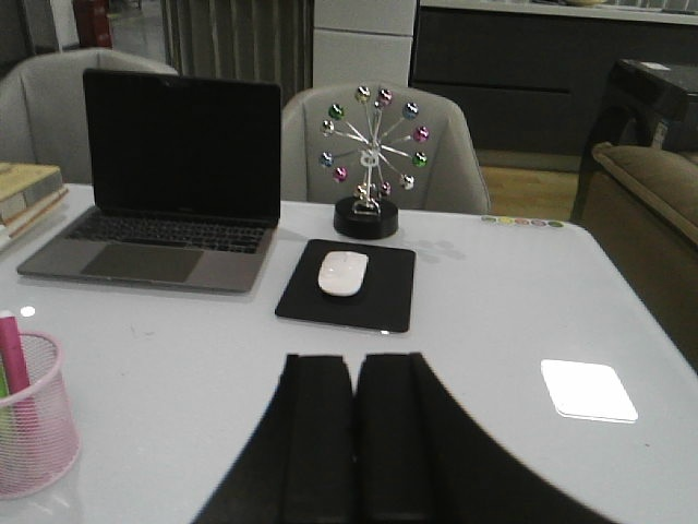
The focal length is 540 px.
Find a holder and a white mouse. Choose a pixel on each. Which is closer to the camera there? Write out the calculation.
Holder: pixel (39, 441), depth ~ 41.5 cm
White mouse: pixel (343, 270), depth ~ 70.6 cm
Depths: 41.5 < 70.6
Answer: holder
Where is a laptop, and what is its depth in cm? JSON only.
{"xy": [185, 182], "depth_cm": 85.2}
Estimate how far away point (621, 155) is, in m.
1.560
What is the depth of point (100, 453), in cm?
46.3
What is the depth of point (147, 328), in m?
0.618
